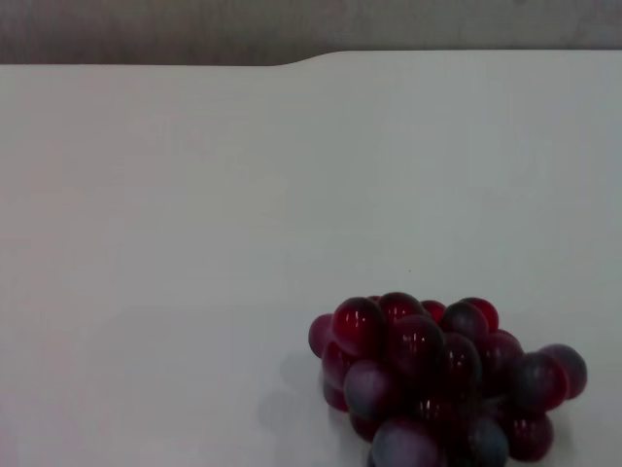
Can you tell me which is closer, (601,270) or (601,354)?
(601,354)

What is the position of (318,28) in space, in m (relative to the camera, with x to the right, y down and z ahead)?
(0.000, -0.158, 0.454)

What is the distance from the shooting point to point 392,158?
0.35m

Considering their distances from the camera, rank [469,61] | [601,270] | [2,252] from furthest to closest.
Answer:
[469,61]
[2,252]
[601,270]

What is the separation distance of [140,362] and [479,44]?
33.7 centimetres

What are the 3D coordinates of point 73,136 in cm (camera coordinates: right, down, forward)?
(-16.2, -6.5, 39.4)

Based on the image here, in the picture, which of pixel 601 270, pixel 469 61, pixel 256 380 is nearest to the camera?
pixel 256 380

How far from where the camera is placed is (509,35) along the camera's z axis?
43.6cm

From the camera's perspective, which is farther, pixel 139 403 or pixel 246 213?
pixel 246 213

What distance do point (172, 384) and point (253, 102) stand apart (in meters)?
0.23

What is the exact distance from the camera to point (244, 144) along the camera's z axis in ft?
1.23

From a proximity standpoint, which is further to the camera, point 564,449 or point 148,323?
point 148,323

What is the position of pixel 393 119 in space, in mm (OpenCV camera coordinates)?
(49, -75, 384)

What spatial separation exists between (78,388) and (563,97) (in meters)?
0.33

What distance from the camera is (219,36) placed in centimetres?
47.1

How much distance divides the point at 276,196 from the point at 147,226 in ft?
0.24

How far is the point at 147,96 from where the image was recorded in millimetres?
427

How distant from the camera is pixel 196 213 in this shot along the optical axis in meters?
0.33

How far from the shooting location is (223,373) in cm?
24.9

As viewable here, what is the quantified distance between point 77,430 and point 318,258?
13.0cm

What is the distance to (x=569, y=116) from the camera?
0.37 meters

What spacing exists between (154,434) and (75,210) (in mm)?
157

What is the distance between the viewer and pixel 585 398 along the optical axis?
9.13 inches
